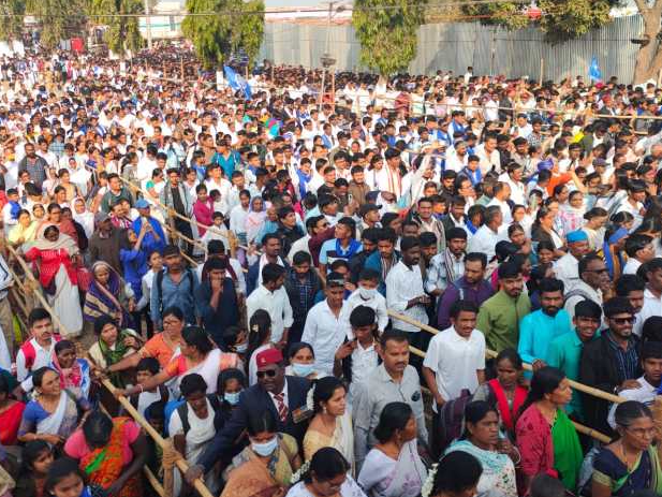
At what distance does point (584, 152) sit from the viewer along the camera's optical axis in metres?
11.2

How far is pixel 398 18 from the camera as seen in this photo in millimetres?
25606

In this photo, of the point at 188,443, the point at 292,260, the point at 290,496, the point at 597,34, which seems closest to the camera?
the point at 290,496

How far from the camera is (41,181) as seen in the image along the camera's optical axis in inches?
447

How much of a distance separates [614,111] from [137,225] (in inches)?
438

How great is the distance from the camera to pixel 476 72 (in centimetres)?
2893

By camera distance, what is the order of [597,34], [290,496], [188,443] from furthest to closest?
[597,34], [188,443], [290,496]

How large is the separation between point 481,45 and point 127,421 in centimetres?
2688

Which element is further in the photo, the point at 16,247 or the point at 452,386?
the point at 16,247

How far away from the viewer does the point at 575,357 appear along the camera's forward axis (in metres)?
4.58

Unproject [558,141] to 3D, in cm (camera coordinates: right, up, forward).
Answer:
(351, 166, 1077)

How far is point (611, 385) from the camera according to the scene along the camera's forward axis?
4.46 metres

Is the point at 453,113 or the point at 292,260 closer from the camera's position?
the point at 292,260

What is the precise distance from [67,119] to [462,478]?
1568 cm

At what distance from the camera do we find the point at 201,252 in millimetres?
9434

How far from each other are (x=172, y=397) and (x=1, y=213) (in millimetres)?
5790

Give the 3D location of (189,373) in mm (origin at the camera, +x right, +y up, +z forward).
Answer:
(-949, -834, 4551)

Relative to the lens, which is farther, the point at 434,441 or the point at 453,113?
the point at 453,113

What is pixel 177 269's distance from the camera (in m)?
6.17

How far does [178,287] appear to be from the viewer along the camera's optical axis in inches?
243

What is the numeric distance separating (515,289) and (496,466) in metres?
1.84

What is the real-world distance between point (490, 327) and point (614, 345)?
92 cm

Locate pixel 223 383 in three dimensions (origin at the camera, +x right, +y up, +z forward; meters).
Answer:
(-0.67, -0.85, 4.26)
